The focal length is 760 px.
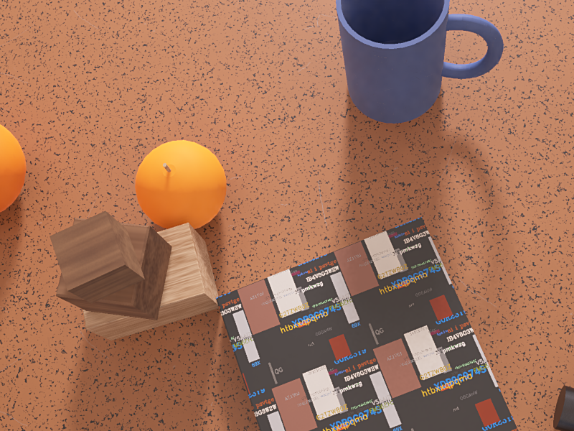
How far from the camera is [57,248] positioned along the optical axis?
0.42 meters

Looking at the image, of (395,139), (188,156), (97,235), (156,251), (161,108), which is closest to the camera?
(97,235)

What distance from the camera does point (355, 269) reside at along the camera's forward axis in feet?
1.61

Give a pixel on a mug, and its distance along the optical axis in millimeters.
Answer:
(407, 66), 472 millimeters

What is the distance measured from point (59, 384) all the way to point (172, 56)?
0.844ft

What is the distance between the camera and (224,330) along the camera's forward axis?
51.9 centimetres

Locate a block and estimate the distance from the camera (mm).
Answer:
[96, 258], 411 mm

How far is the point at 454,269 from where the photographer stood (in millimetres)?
509

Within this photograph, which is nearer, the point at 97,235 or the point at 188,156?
the point at 97,235

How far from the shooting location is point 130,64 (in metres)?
0.59

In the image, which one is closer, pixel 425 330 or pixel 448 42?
pixel 425 330

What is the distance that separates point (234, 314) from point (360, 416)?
10.2cm

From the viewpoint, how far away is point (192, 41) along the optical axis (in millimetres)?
594

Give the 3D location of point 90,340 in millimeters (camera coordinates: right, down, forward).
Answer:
(-137, 87, 531)

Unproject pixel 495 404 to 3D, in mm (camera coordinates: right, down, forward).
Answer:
(123, 112, 453)

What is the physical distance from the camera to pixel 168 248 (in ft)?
1.60

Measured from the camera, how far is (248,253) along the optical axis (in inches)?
21.01
